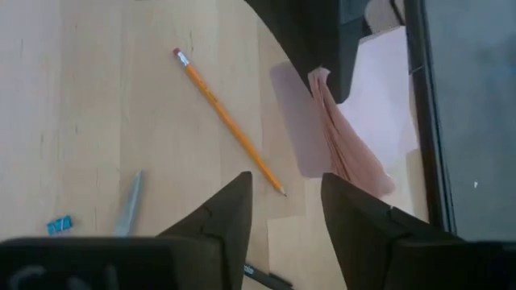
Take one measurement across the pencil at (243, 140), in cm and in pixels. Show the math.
Physical size ≈ 19.1 cm
Edge pixels: (174, 49), (285, 195)
Size in the image = √((285 - 174)² + (195 - 49)²) = 183 px
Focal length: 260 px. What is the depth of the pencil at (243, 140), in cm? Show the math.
Depth = focal length · physical size / size in the image = 260 · 19.1 / 183 = 27.1 cm
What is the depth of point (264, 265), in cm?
27.3
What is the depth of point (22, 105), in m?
0.214
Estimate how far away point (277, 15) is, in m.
0.114
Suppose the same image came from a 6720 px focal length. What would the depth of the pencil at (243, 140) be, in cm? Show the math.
Depth = focal length · physical size / size in the image = 6720 · 19.1 / 183 = 701.4 cm
